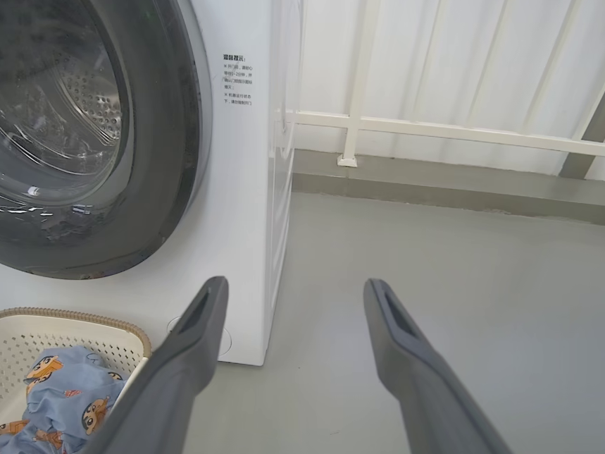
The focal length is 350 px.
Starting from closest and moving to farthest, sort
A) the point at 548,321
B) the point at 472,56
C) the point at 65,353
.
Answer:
the point at 65,353
the point at 548,321
the point at 472,56

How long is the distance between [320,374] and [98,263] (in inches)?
15.62

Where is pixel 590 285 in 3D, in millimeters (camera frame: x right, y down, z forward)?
(718, 147, 892)

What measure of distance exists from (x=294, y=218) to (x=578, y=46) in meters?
1.019

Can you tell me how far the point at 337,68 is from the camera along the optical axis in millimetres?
1149

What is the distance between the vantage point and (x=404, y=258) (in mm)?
931

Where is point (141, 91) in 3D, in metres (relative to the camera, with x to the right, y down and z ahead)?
(-0.150, -0.126, 0.318)

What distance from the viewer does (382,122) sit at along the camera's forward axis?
1.184 meters

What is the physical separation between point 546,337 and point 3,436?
0.930 m

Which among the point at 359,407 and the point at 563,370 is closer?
the point at 359,407

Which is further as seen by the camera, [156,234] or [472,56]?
[472,56]

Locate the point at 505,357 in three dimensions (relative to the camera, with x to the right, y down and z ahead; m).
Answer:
(0.382, 0.246, 0.673)

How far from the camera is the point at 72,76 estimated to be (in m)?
0.397

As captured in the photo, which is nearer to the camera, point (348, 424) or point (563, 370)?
point (348, 424)

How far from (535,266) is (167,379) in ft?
3.569

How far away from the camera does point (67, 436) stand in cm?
39.8

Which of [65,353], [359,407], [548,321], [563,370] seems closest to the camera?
[65,353]

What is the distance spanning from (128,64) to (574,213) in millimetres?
1375

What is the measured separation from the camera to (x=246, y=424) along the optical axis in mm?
518

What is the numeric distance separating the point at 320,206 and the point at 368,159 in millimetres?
344

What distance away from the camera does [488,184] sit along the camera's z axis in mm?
1239

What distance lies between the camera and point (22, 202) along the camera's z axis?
41.9cm

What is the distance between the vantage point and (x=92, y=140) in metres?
0.434
